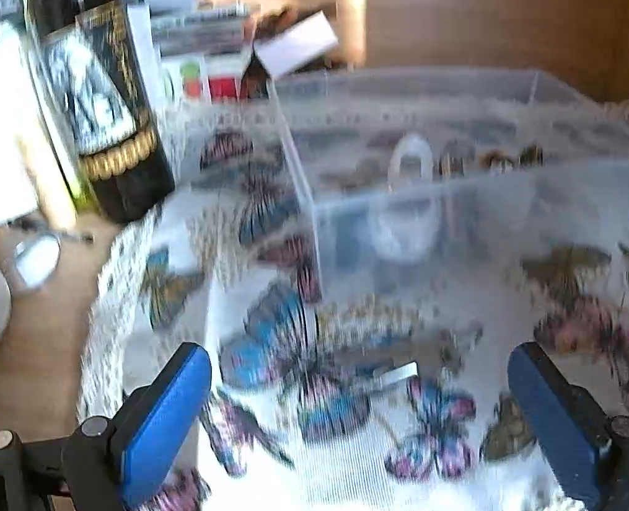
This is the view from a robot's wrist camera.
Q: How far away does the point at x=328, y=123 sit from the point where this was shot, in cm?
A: 33.8 centimetres
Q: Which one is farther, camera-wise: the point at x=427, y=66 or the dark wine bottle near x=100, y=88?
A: The point at x=427, y=66
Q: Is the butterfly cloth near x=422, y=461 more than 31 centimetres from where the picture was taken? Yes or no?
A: No
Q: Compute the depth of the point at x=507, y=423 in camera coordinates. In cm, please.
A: 15.0 centimetres
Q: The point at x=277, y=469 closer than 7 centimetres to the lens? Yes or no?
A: No
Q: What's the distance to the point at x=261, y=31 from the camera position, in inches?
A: 12.7 inches
